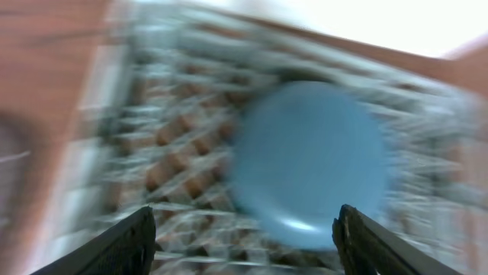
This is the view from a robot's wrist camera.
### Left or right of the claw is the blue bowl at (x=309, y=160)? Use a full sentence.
To grasp the blue bowl, the jaws have to slide right.

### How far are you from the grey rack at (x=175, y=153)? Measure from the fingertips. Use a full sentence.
From the end effector fingertips to the grey rack it is 0.240 meters.

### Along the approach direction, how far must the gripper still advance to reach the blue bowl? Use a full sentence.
For the fingertips to be even with the blue bowl, the arm must advance 0.152 meters.

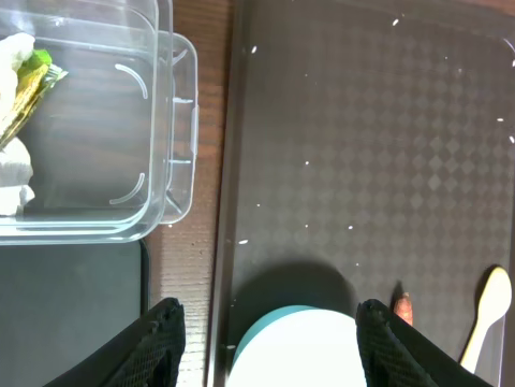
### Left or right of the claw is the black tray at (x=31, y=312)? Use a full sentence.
To grasp the black tray at (x=31, y=312), the jaws have to slide left.

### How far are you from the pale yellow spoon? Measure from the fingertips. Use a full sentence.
From the end effector fingertips to the pale yellow spoon it is 0.324 meters.

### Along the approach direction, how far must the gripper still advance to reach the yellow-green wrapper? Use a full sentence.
For the fingertips to be even with the yellow-green wrapper, the arm must advance 0.133 meters.

